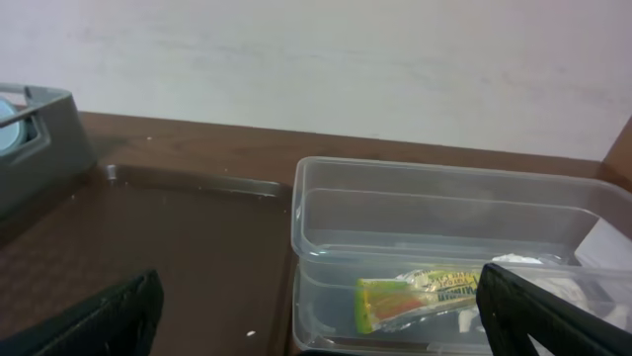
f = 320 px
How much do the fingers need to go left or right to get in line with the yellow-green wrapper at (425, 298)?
9.3cm to the right
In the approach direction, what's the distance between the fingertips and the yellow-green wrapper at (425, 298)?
about 13.1cm
